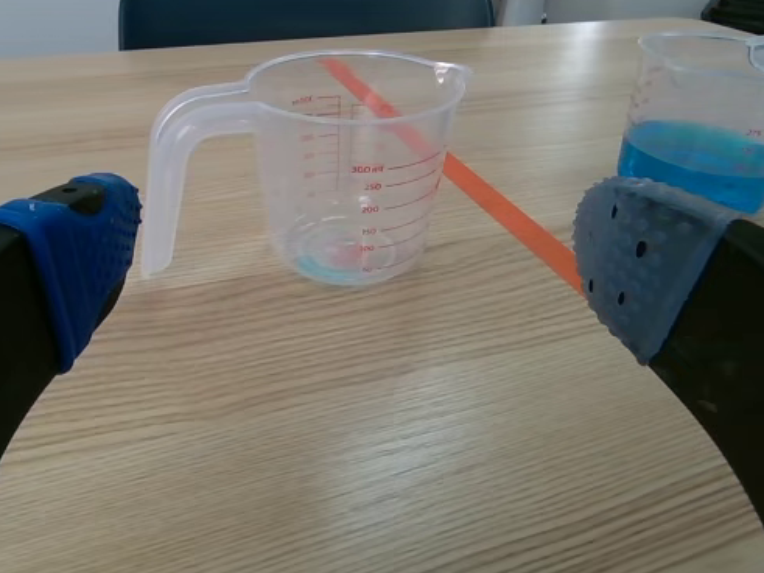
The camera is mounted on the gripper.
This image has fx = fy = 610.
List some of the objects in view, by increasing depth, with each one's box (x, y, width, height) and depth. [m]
clear plastic measuring cup: [142, 51, 328, 234]; 0.228 m
orange tape strip: [321, 58, 263, 236]; 0.318 m

